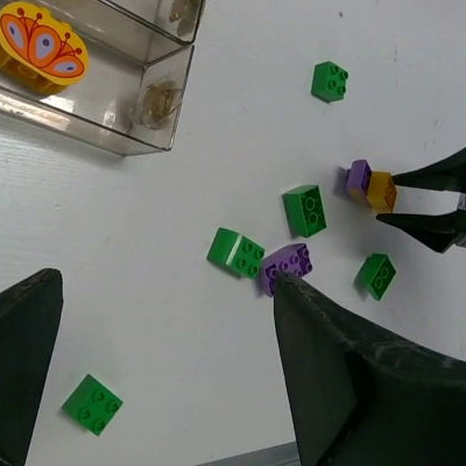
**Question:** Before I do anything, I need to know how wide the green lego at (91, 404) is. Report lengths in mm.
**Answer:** It measures about 36mm.

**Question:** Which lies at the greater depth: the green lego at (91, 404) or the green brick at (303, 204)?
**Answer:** The green brick is further away.

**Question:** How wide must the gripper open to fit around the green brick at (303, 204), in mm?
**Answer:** Roughly 41mm.

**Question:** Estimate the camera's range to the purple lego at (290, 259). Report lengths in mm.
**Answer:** The camera is 460mm from the purple lego at (290, 259).

